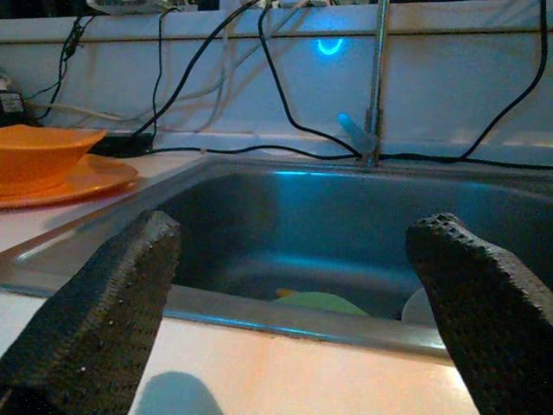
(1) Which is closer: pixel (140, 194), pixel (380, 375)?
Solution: pixel (380, 375)
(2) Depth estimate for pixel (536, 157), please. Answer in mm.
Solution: 527 mm
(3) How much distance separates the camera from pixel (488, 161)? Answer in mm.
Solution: 540 mm
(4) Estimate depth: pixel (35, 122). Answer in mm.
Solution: 690 mm
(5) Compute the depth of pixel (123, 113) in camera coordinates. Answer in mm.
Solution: 653 mm
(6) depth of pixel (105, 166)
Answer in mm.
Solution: 482 mm
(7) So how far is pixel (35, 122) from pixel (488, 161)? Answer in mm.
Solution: 833 mm
